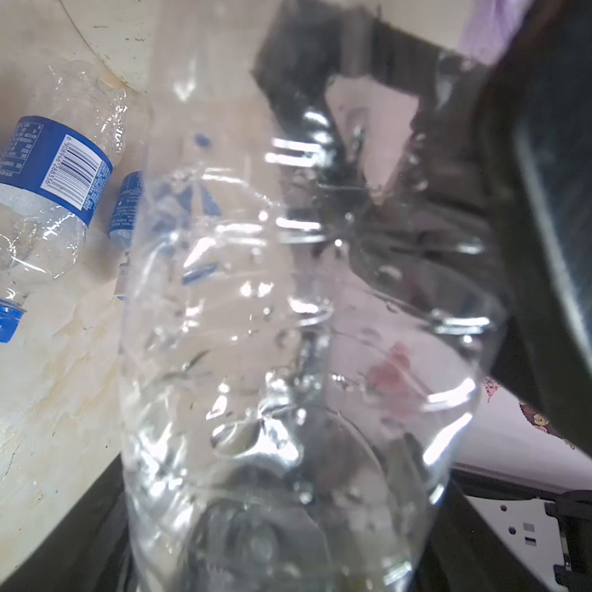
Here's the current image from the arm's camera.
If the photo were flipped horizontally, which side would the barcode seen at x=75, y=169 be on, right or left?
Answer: Right
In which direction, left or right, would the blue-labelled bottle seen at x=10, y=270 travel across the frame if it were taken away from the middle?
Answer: Left
